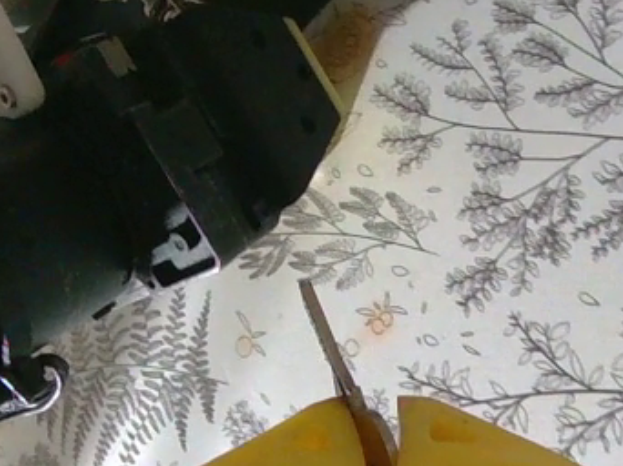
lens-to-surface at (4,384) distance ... 17 cm
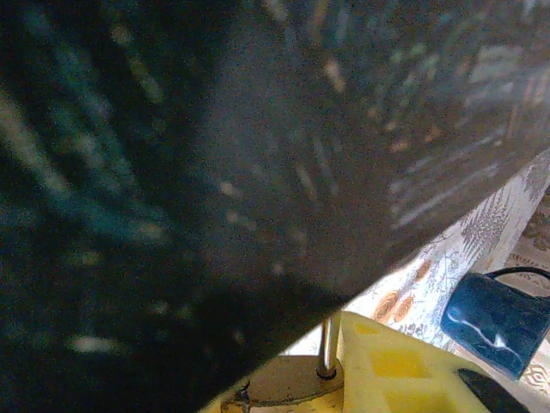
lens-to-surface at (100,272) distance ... 4 cm
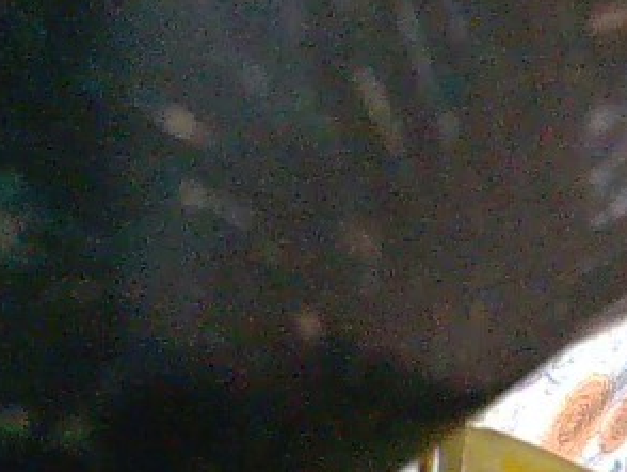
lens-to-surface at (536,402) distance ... 25 cm
